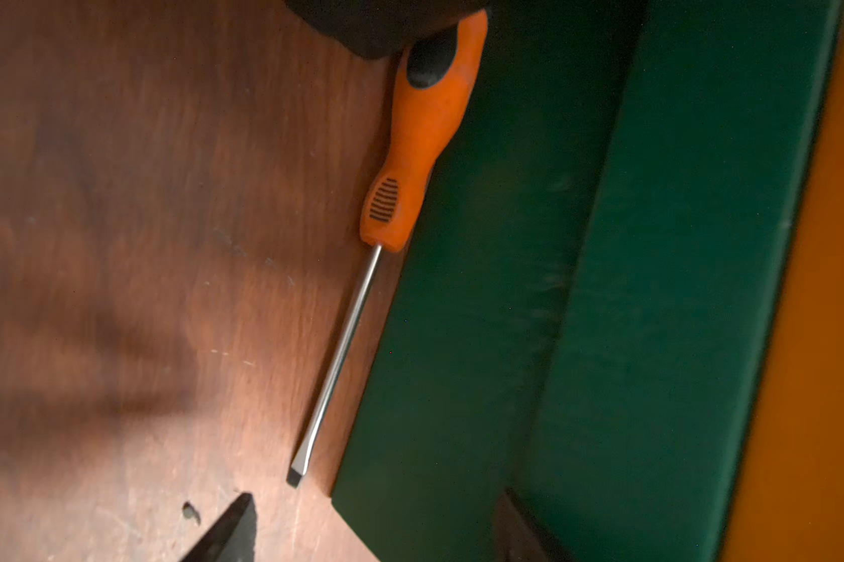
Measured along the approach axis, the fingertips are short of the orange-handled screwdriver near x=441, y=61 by 0.08 meters.
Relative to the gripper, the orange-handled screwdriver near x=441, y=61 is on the right.
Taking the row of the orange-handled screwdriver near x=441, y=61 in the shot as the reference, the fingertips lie below it.
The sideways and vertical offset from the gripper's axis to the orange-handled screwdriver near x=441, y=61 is 0.02 meters right and 0.11 meters up.
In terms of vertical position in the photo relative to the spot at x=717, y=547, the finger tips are further up.
